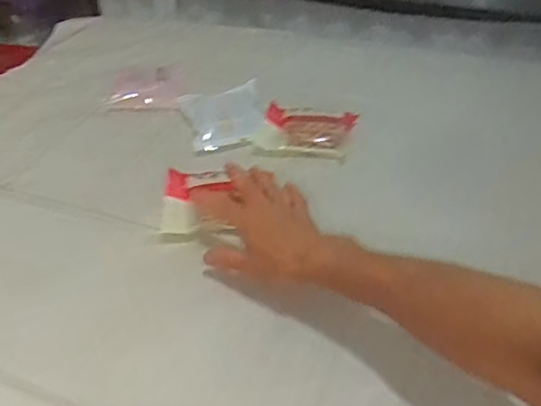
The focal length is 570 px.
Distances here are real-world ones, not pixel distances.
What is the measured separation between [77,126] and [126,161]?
4.41 inches

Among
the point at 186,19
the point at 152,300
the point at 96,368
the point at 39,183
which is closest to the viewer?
the point at 96,368

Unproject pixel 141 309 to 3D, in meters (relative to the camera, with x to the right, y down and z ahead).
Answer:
(-0.116, 0.096, 0.515)

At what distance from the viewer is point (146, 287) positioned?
53.5cm

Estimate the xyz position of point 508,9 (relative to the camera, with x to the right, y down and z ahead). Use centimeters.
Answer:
(44.5, -36.1, 106.4)

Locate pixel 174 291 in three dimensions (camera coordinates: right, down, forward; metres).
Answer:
(-0.089, 0.082, 0.534)

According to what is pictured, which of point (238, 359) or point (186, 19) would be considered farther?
point (186, 19)

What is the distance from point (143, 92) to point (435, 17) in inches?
28.19

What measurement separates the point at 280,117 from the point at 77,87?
1.065ft

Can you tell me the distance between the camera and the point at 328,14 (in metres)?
1.414

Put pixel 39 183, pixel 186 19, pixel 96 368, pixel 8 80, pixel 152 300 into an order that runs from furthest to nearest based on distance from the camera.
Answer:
pixel 186 19 > pixel 8 80 > pixel 39 183 > pixel 152 300 > pixel 96 368

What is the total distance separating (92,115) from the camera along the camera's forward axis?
2.607 ft

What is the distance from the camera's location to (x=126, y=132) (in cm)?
76.3

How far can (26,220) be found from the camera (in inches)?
25.32

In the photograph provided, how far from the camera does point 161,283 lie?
0.539 m

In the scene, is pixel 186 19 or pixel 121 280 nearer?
pixel 121 280

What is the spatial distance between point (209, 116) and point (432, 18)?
2.323 feet

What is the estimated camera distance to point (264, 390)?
0.462m

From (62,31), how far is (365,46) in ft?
2.320

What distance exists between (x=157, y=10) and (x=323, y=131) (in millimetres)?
987

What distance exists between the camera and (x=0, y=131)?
0.785 m

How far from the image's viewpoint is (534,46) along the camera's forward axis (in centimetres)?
108.3

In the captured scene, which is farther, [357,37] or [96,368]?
[357,37]
